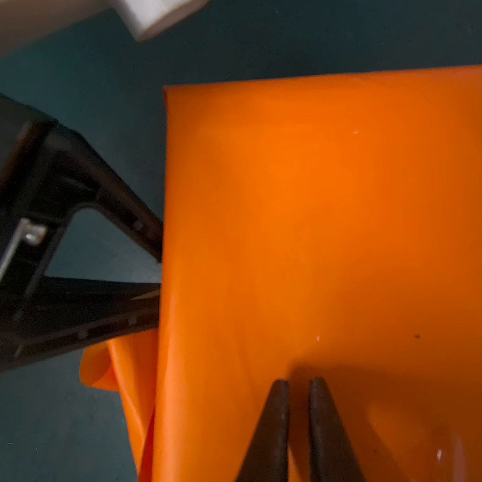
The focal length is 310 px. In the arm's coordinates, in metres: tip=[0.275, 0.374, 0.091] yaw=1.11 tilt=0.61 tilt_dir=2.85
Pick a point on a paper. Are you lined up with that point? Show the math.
Paper: at (416, 239)
Spot straight below the gripper: (288, 397)
Offset right in the image ≈ 0.042 m
Offset up in the image ≈ 0.048 m
Image right, in the arm's axes = (cos(yaw), sin(yaw)) = (cos(1.11), sin(1.11)) = (0.445, 0.896)
Image up, in the arm's axes = (-sin(yaw), cos(yaw)) = (-0.896, 0.445)
Move = offset right × image right + offset up × image up = 0.042 × (0.445, 0.896) + 0.048 × (-0.896, 0.445) = (-0.024, 0.059) m
Target = tip + move = (0.275, 0.374) + (-0.024, 0.059) = (0.251, 0.433) m
Length of the move = √((-0.024)² + 0.059²) = 0.064 m
Lined up (within 0.02 m)? 0.064 ≥ 0.02, so no
